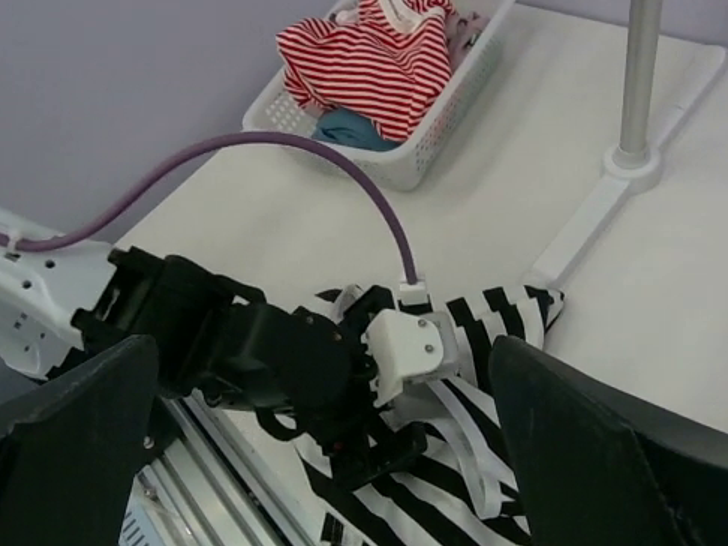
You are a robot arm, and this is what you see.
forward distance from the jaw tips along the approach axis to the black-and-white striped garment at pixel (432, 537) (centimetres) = 4.9
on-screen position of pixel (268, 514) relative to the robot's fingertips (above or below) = below
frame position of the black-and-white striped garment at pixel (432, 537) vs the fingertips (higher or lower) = lower
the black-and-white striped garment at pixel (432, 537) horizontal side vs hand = right
